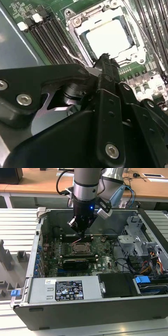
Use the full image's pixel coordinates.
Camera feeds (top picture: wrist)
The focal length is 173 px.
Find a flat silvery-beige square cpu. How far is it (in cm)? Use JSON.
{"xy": [108, 37], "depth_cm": 20.3}
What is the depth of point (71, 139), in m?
0.067
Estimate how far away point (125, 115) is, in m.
0.101
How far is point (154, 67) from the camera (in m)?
0.230
